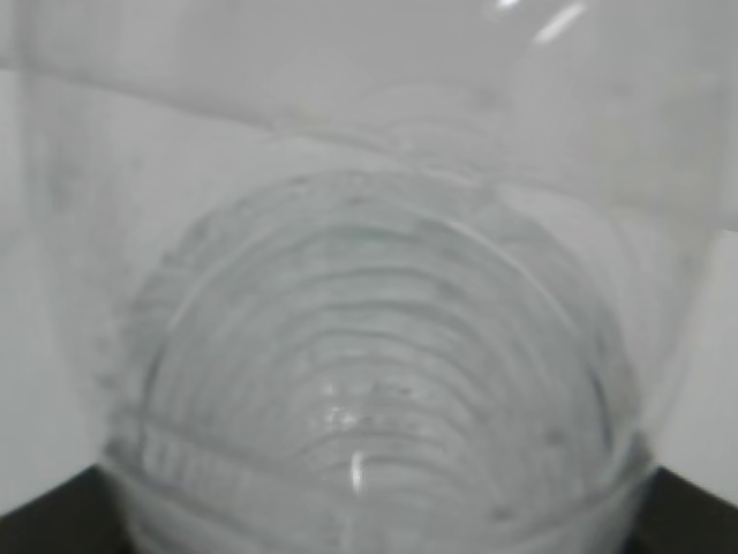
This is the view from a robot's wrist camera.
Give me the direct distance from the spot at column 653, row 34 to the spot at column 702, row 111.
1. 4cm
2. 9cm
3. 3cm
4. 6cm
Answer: 4. 6cm
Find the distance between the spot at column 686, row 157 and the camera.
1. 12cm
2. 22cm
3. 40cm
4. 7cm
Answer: 3. 40cm
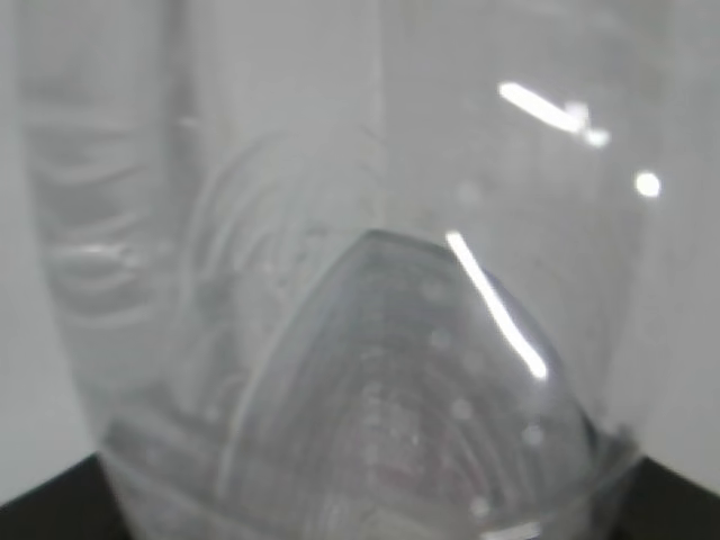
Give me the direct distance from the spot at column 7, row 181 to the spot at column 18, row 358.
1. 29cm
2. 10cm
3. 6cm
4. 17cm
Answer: 2. 10cm
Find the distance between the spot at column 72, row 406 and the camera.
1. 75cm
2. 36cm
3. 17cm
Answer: 2. 36cm
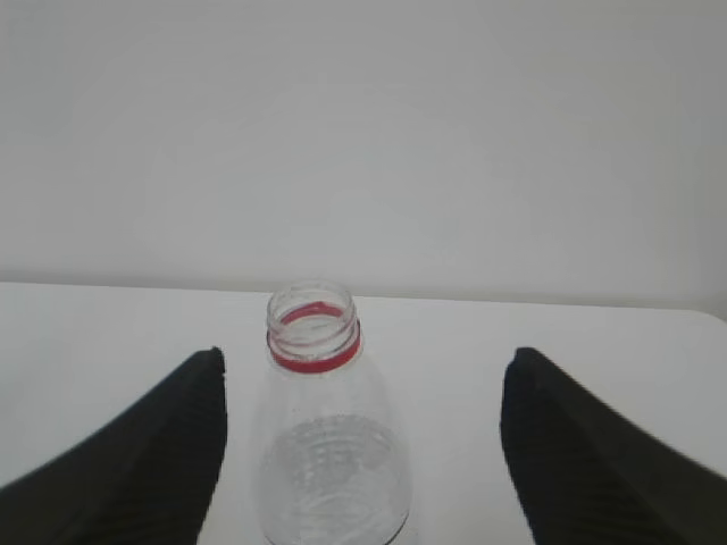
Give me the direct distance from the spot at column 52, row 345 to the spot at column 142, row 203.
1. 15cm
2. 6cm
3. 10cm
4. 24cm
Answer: 1. 15cm
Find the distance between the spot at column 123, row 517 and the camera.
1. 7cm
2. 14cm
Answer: 1. 7cm
